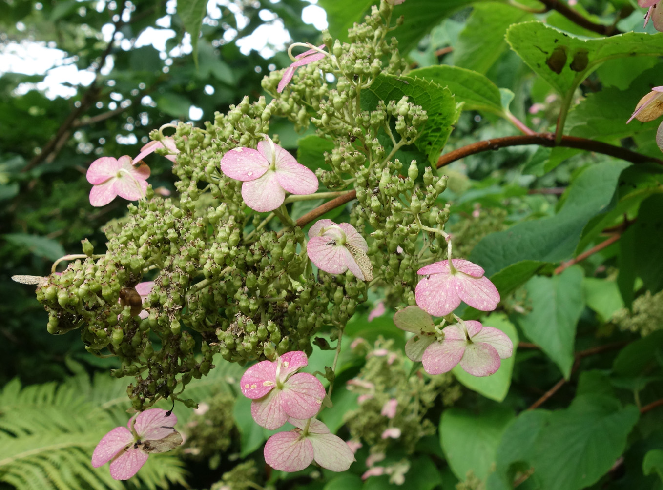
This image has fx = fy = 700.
[request] distance camera the pink sterile floret at 453,343
Use inches. Return JSON.
[reply] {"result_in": 7.0}
[request] How much distance separates the camera from the spot at 56,324 in inches? Return JSON.
[reply] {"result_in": 6.6}
[request] the depth at the spot at 138,241 in inches? Return JSON.
[reply] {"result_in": 7.2}
[request] How far from the camera would you say the pink petal with veins at 111,445 is in inches? Return JSON.
[reply] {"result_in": 7.5}
[request] Please tell me the depth of the spot at 265,390 as seen from the camera. Use inches. Return JSON.
[reply] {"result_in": 6.6}
[request] Range to the spot at 176,376 in inches? Return JSON.
[reply] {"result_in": 7.4}
